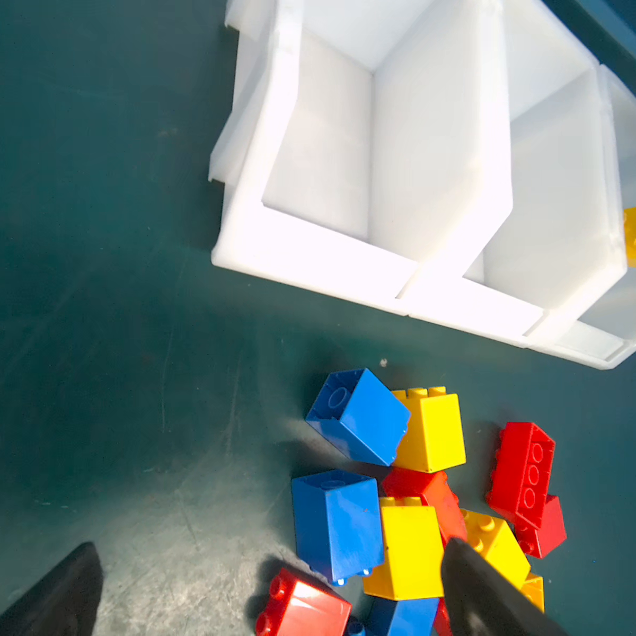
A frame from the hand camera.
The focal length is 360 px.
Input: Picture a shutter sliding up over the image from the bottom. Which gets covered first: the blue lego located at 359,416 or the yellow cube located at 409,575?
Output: The yellow cube.
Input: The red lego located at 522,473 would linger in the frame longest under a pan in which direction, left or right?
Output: Right.
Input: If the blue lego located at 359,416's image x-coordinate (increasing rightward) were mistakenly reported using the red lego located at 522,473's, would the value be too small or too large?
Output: Too large.
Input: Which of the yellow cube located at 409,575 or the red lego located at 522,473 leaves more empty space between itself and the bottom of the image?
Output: The red lego.
